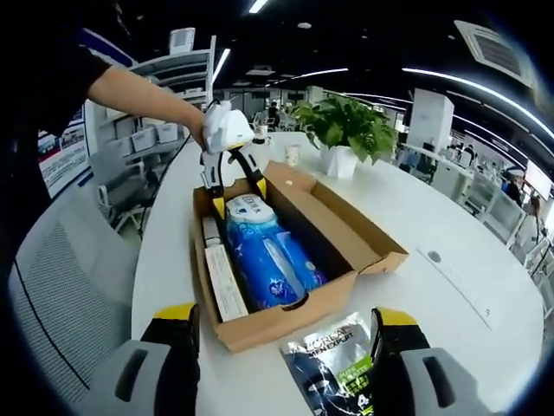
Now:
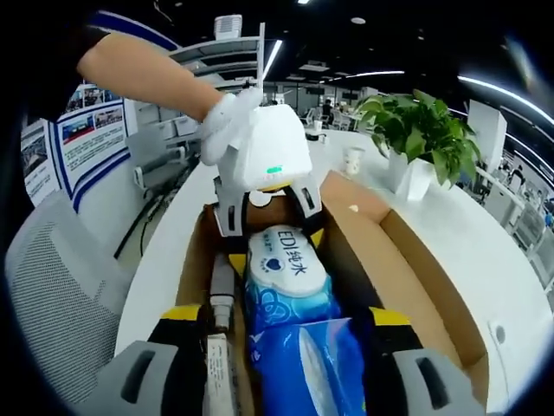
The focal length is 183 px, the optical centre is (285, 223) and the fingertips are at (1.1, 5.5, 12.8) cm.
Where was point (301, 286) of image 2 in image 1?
[260, 217]
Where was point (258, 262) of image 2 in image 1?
[233, 210]
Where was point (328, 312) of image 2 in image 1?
[277, 229]
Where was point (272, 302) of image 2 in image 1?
[245, 227]
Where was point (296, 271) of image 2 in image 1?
[256, 211]
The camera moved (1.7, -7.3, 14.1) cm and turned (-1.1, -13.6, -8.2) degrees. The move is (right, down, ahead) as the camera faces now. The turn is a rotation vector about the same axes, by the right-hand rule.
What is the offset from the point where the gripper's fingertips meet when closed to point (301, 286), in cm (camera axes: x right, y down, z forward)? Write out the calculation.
Same point in image 1: (260, 217)
Lens distortion: small
Without the rotation = (260, 217) rotated by (1.1, 13.6, 8.2) degrees = (305, 213)
Parallax in y = 213 - 286 = -73 px
Pixels from centre = 213 - 223 = -10 px
Depth = (focal length * move down - pixels from centre * move ahead) / parallax = (183 * (-7.3) - (-10) * 14.1) / (-73) = (-1335.9 - (-141)) / (-73) = -1194.9 / (-73) = 16.4 cm
Right of the camera ~ 1.5 cm
Down from the camera ~ 5.9 cm
Offset = (right, down, depth) - fingertips = (1.5, 5.9, 16.4) - (1.1, 5.5, 12.8) = (0.4, 0.4, 3.6) cm
Is that point where the fingertips would close? no
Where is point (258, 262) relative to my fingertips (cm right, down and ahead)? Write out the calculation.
Same point in image 1: (233, 210)
Lens distortion: small
Without the rotation = (233, 210) rotated by (1.1, 13.6, 8.2) degrees = (280, 203)
Parallax in y = 203 - 262 = -59 px
Pixels from centre = 203 - 223 = -20 px
Depth = (focal length * move down - pixels from centre * move ahead) / parallax = (183 * (-7.3) - (-20) * 14.1) / (-59) = (-1335.9 - (-282)) / (-59) = -1053.9 / (-59) = 17.9 cm
Right of the camera = (x - centre x) * depth / focal length = (258 - 285) * 17.9 / 183 = -2.6 cm
Down from the camera = (y - centre y) * depth / focal length = (262 - 223) * 17.9 / 183 = 3.8 cm
Offset = (right, down, depth) - fingertips = (-2.6, 3.8, 17.9) - (1.1, 5.5, 12.8) = (-3.7, -1.7, 5.1) cm
Is that point where the fingertips would close? no
